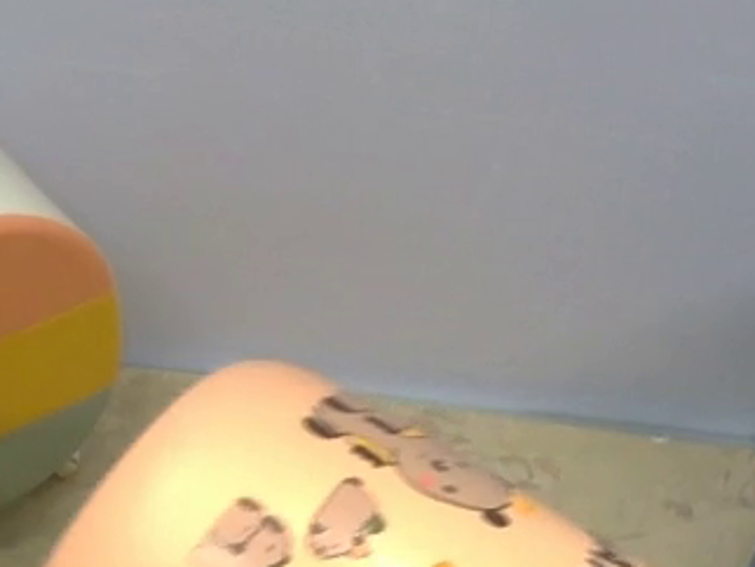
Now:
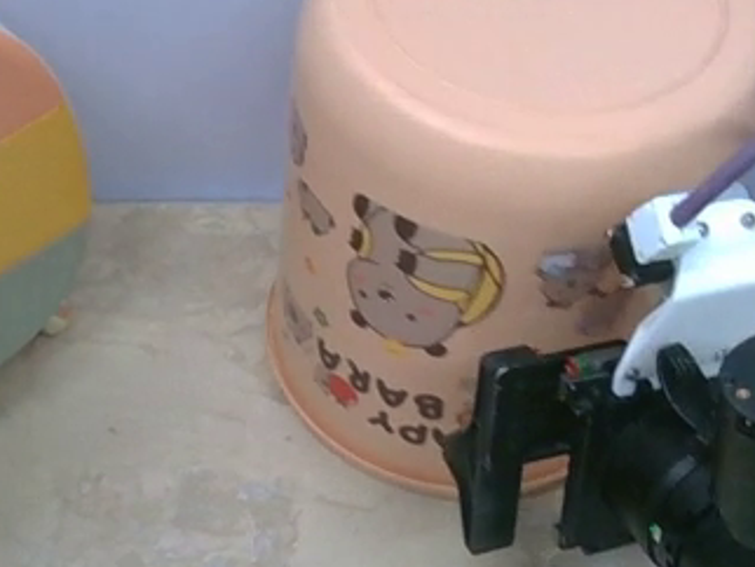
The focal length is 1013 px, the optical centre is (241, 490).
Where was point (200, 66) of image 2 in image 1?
[219, 265]
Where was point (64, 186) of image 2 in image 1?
[101, 355]
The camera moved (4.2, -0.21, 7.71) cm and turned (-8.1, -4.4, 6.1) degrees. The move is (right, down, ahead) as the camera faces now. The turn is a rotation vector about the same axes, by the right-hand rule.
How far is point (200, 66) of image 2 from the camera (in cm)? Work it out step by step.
Same point in image 1: (219, 265)
Lens distortion: small
Corrected for the turn = (219, 265) rotated by (8.1, 4.4, -6.1) degrees = (265, 108)
Parallax in x = 265 − 200 = 65 px
Pixels from centre = 265 − 241 = 24 px
Depth = (focal length × move right − pixels from centre × move ahead) ÷ parallax = (1013 × 4.2 − 24 × 7.71) ÷ 65 = (4254.6 − 185.04) ÷ 65 = 4069.56 ÷ 65 = 62.6 cm
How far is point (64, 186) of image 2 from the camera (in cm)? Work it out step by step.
Same point in image 1: (101, 355)
Lens distortion: small
Corrected for the turn = (101, 355) rotated by (8.1, 4.4, -6.1) degrees = (155, 219)
Parallax in x = 155 − 64 = 91 px
Pixels from centre = 155 − 241 = -86 px
Depth = (focal length × move right − pixels from centre × move ahead) ÷ parallax = (1013 × 4.2 − (-86) × 7.71) ÷ 91 = (4254.6 − (-663.06)) ÷ 91 = 4917.66 ÷ 91 = 54.0 cm
